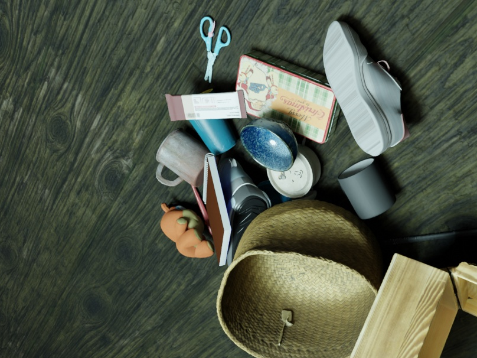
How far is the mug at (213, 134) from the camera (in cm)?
111.4
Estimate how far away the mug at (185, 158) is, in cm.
117.2
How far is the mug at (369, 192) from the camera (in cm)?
101.4
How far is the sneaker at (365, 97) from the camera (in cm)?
91.1
